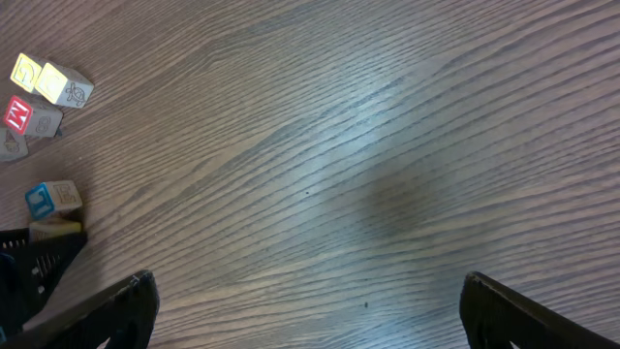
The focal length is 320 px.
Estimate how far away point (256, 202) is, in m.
0.293
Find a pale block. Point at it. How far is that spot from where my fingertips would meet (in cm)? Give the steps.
Where the fingertips would meet: pixel (306, 288), depth ≈ 9.5 cm
Pale block: pixel (52, 198), depth ≈ 30.8 cm
Forward = object depth - fingertip depth = 30.8 - 9.5 = 21.3 cm
Right of the fingertips ≈ -25.2 cm
Down from the fingertips ≈ -1.0 cm
Straight-line distance = √(forward² + right² + down²) = √(21.3² + (-25.2)² + (-1.0)²) = 33.0 cm
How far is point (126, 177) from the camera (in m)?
0.322
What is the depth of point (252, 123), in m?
0.290
